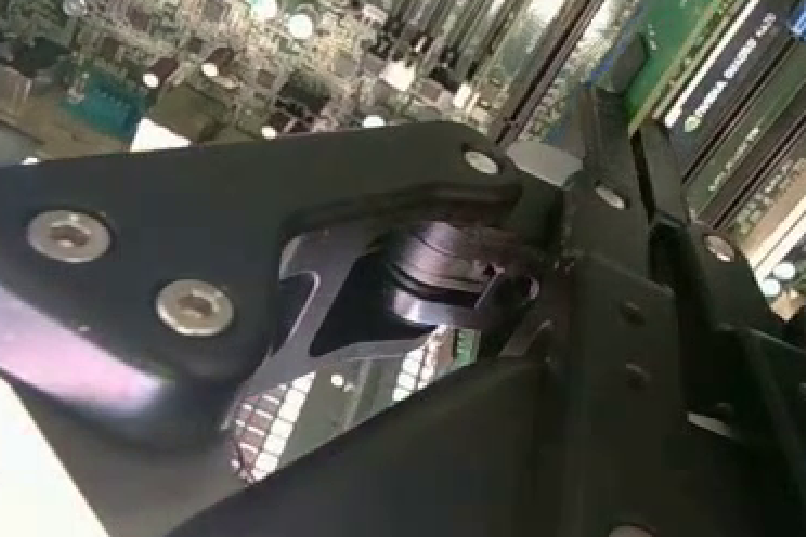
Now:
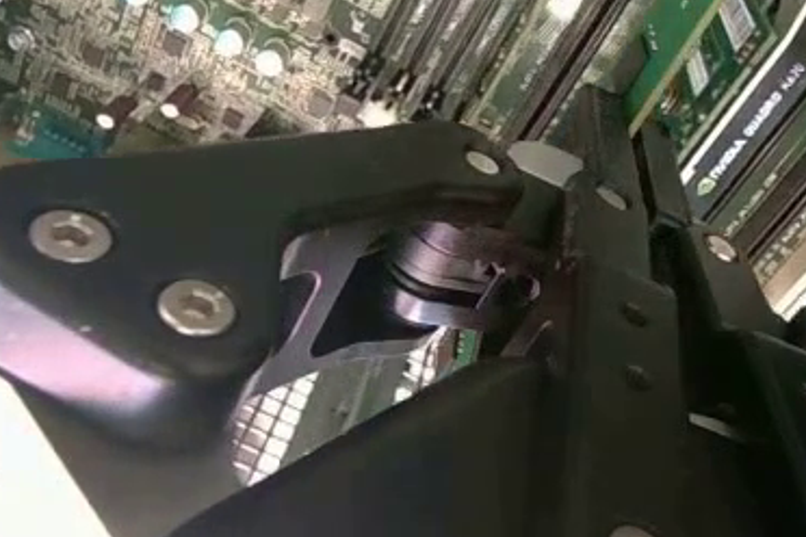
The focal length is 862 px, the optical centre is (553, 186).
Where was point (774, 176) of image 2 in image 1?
[757, 130]
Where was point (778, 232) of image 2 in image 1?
[761, 182]
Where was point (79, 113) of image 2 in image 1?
[125, 74]
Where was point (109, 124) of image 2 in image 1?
[154, 83]
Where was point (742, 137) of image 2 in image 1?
[723, 79]
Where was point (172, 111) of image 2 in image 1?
[212, 70]
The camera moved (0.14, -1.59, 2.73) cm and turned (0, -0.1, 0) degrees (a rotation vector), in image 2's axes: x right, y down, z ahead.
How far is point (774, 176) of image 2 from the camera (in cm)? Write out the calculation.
In image 1: (757, 130)
Lens distortion: small
Without the rotation = (757, 130) rotated by (0, 0.1, 0) degrees = (759, 130)
Shift in y = 130 - 176 = -46 px
Pixels from centre = 130 - 186 = -56 px
Depth = (focal length * move down - pixels from centre * move ahead) / shift = (862 * (-1.59) - (-56) * 2.73) / (-46) = (-1370.58 - (-152.88)) / (-46) = -1217.7 / (-46) = 26.5 cm
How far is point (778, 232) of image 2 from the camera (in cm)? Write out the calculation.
In image 1: (761, 182)
Lens distortion: small
Without the rotation = (761, 182) rotated by (0, 0.1, 0) degrees = (763, 182)
Shift in y = 182 - 232 = -50 px
Pixels from centre = 182 - 186 = -4 px
Depth = (focal length * move down - pixels from centre * move ahead) / shift = (862 * (-1.59) - (-4) * 2.73) / (-50) = (-1370.58 - (-10.92)) / (-50) = -1359.66 / (-50) = 27.2 cm
